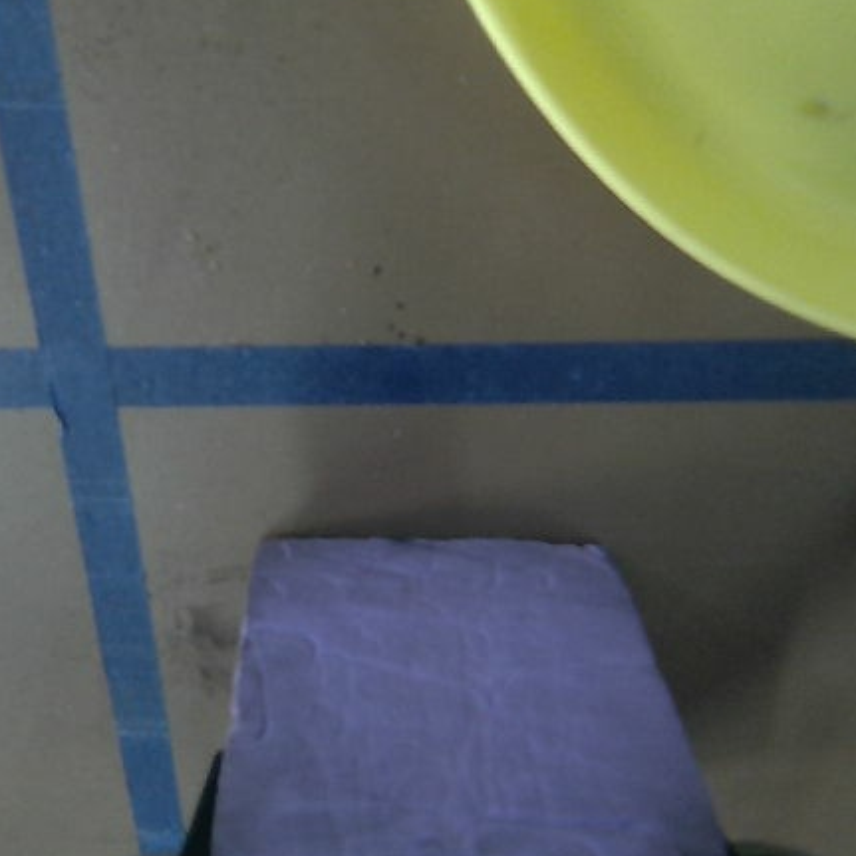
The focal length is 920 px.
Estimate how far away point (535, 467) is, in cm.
14.8
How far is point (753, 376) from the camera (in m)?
0.14
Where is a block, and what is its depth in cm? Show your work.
Pixel: (449, 739)
Endpoints: (229, 732), (684, 732)
Span in the image = 684 − 229 = 455 px
Physical span ≈ 5.8 cm
Distance = focal length × physical span ÷ span in the image = 920 × 5.8 ÷ 455 = 11.7 cm
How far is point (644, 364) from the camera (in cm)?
13.9
